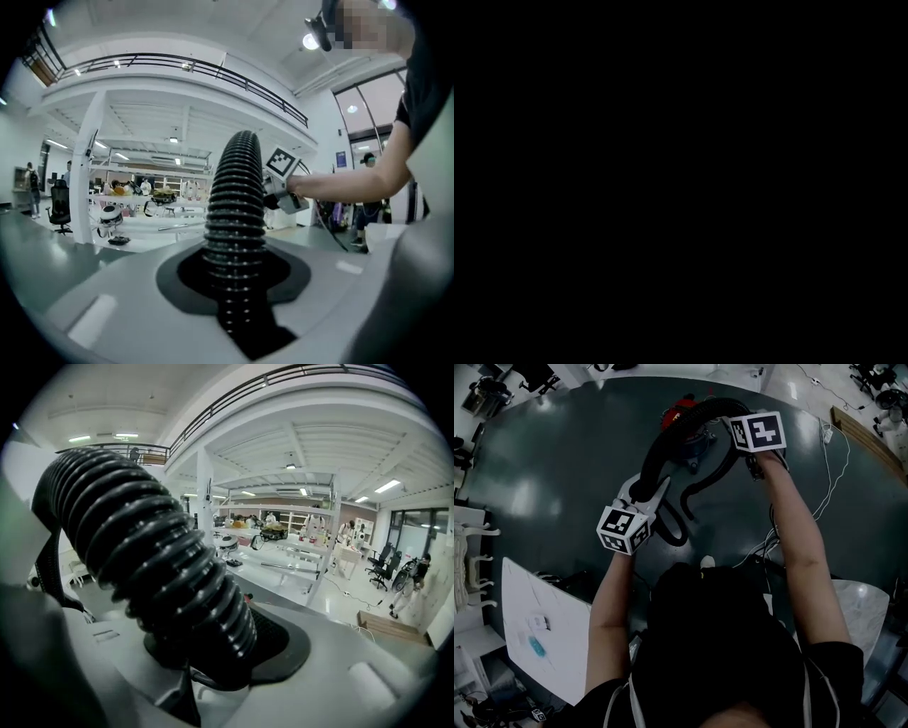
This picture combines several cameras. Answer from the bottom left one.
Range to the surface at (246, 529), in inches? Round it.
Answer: It's 79 inches away.
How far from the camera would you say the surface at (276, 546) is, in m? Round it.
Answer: Roughly 4.29 meters from the viewpoint.
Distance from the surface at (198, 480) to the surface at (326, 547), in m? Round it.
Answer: Approximately 2.39 meters.
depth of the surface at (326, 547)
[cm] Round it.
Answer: About 101 centimeters.
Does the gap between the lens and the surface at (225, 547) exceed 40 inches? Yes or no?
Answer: yes
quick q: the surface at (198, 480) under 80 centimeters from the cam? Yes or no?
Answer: no
